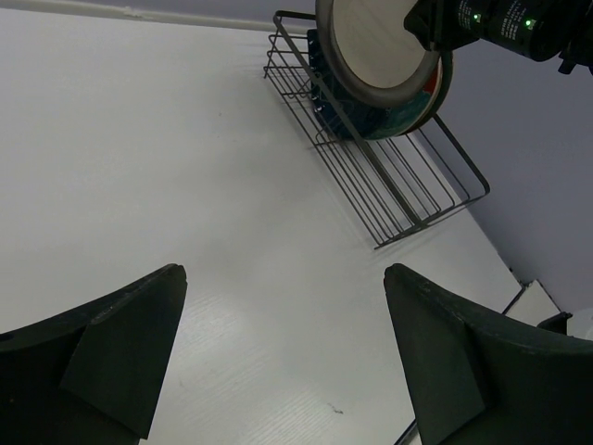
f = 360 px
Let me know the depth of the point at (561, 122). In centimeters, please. 66.9 cm
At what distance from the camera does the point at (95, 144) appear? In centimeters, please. 41.5 cm
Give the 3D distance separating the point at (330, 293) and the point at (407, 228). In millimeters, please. 226 mm
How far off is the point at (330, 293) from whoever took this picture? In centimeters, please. 48.0 cm
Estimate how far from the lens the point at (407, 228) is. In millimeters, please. 629 mm
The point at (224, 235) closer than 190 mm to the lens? no
